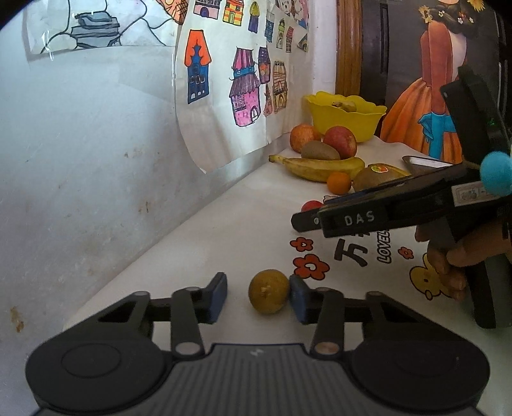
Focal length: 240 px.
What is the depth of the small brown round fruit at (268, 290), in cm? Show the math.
True size ≈ 3.0 cm
Edges: (268, 269), (268, 315)
Size in pixels = 315 - 269 = 46 px
Depth = focal length × true size / size in pixels = 240 × 3.0 / 46 = 15.7 cm
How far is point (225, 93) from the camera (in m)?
0.255
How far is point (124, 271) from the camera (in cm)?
17.5
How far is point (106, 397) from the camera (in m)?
0.034
